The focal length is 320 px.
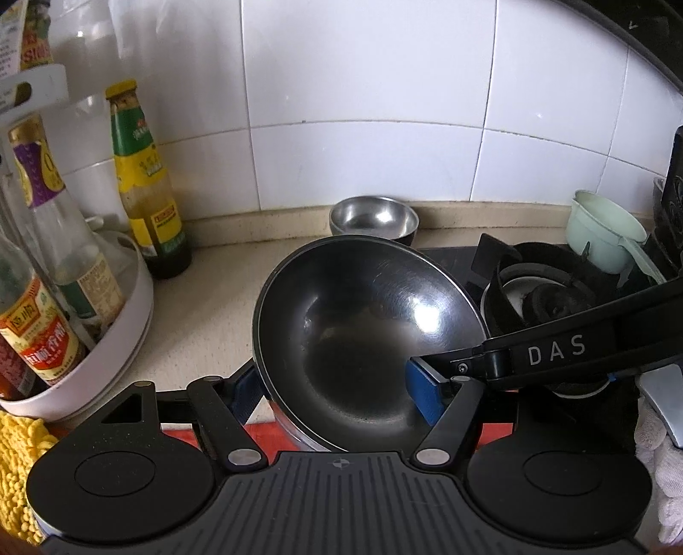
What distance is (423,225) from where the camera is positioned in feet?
1.56

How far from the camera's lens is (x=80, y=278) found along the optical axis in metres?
0.22

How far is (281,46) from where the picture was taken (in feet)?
0.97

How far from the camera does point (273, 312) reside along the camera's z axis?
136mm

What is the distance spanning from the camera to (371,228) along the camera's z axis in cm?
42.8

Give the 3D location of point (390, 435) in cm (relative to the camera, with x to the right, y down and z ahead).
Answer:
(2.3, 6.8, 13.6)

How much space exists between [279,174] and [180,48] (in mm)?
229

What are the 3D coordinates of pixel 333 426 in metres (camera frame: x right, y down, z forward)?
(-0.003, 0.060, 0.130)

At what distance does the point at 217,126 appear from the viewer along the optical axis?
35.2 centimetres

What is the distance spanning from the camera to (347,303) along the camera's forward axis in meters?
0.17

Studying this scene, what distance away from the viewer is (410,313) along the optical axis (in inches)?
6.86

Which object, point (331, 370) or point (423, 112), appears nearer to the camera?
point (331, 370)

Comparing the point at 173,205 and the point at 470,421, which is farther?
the point at 173,205

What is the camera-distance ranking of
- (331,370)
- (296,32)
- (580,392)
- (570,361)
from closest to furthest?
(570,361), (331,370), (580,392), (296,32)

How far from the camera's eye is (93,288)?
0.769 feet

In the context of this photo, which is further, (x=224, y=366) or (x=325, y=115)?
(x=325, y=115)

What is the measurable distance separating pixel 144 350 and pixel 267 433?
0.590 ft

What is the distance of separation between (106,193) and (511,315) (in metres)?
0.56

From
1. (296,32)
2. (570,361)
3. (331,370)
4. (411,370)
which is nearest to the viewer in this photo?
(570,361)

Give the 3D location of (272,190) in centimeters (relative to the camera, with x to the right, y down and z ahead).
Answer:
(-9.6, -13.8, 42.5)

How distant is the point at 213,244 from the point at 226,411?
41.1cm

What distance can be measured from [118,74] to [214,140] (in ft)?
0.59

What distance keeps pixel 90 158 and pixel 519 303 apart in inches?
24.38
